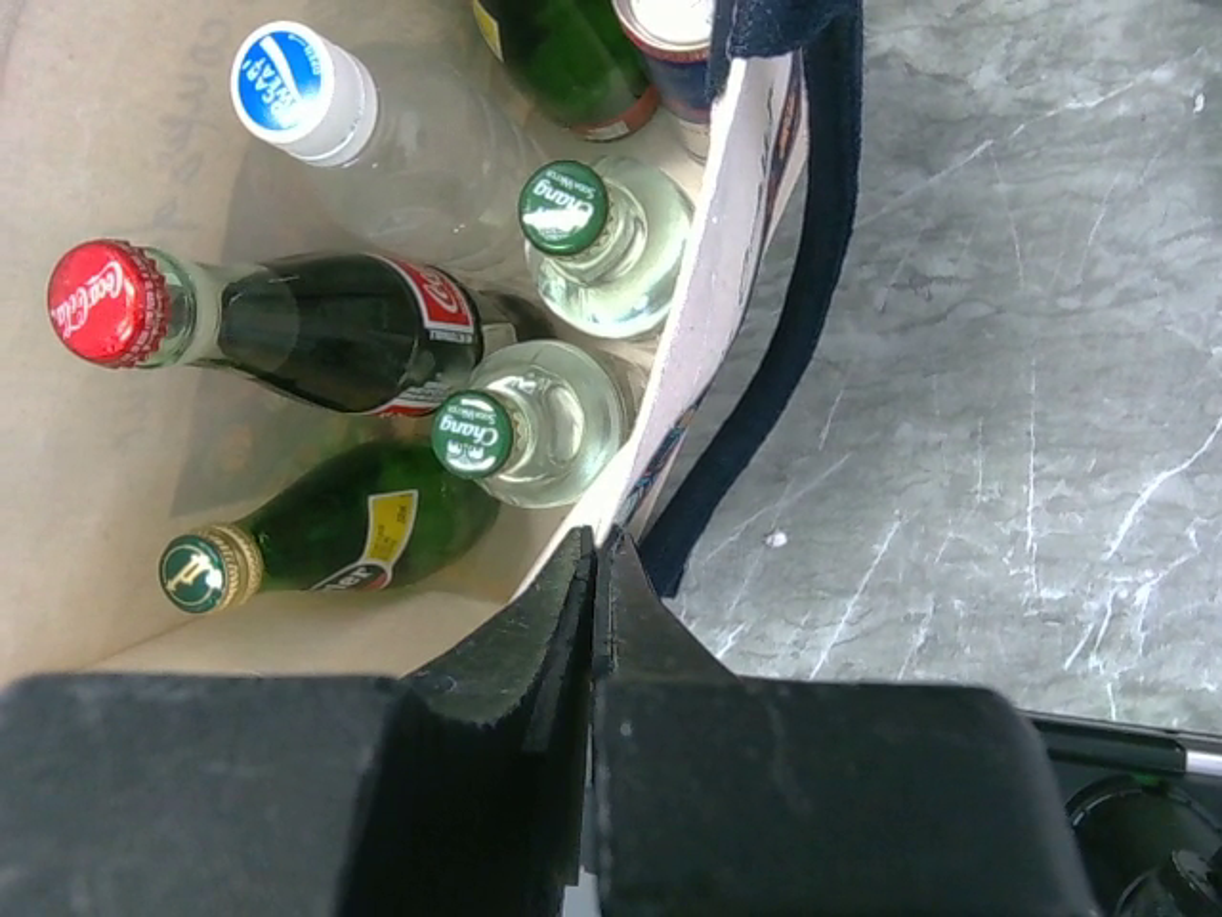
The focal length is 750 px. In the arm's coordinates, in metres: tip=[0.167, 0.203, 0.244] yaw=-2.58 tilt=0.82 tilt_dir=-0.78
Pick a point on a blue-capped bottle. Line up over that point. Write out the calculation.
Blue-capped bottle: at (422, 167)
Spot straight below the gripper: (734, 452)
Offset right in the picture ~ -0.075 m
Offset up in the picture ~ 0.098 m
Picture right, in the arm's axes = (cos(yaw), sin(yaw)) = (cos(-2.58), sin(-2.58)) = (-0.846, -0.533)
Picture up, in the arm's axes = (-sin(yaw), cos(yaw)) = (0.533, -0.846)
Move = offset right * picture right + offset up * picture up = -0.075 * (-0.846, -0.533) + 0.098 * (0.533, -0.846) = (0.116, -0.043) m
New position = tip + move = (0.167, 0.203) + (0.116, -0.043) = (0.283, 0.160) m
Distance to move = sqrt(0.116**2 + (-0.043)**2) = 0.124 m
Lined up to begin with (within 0.02 m)? 0.124 >= 0.02, so no
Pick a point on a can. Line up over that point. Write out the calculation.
Can: at (669, 46)
Spot straight below the gripper: (734, 452)
Offset right in the picture ~ -0.007 m
Offset up in the picture ~ 0.143 m
Picture right, in the arm's axes = (cos(yaw), sin(yaw)) = (cos(-2.58), sin(-2.58)) = (-0.846, -0.533)
Picture up, in the arm's axes = (-sin(yaw), cos(yaw)) = (0.533, -0.846)
Move = offset right * picture right + offset up * picture up = -0.007 * (-0.846, -0.533) + 0.143 * (0.533, -0.846) = (0.082, -0.117) m
New position = tip + move = (0.167, 0.203) + (0.082, -0.117) = (0.249, 0.086) m
Distance to move = sqrt(0.082**2 + (-0.117)**2) = 0.143 m
Lined up to begin with (within 0.02 m)? 0.143 >= 0.02, so no
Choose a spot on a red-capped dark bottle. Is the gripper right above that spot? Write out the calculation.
Red-capped dark bottle: at (346, 333)
Spot straight below the gripper: (734, 452)
Offset right in the picture ~ -0.096 m
Offset up in the picture ~ 0.049 m
Picture right, in the arm's axes = (cos(yaw), sin(yaw)) = (cos(-2.58), sin(-2.58)) = (-0.846, -0.533)
Picture up, in the arm's axes = (-sin(yaw), cos(yaw)) = (0.533, -0.846)
Move = offset right * picture right + offset up * picture up = -0.096 * (-0.846, -0.533) + 0.049 * (0.533, -0.846) = (0.107, 0.010) m
New position = tip + move = (0.167, 0.203) + (0.107, 0.010) = (0.274, 0.213) m
Distance to move = sqrt(0.107**2 + 0.010**2) = 0.107 m
Lined up (within 0.02 m)? 0.107 >= 0.02, so no
